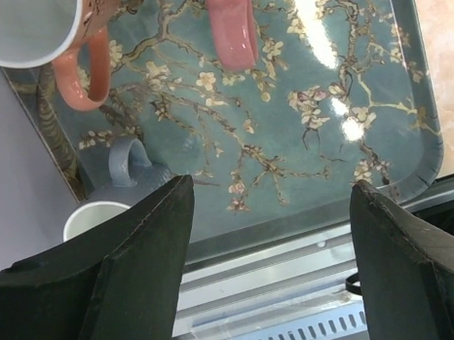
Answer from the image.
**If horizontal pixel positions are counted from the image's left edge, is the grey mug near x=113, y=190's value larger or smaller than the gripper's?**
smaller

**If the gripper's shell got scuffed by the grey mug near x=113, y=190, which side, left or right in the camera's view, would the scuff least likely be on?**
right

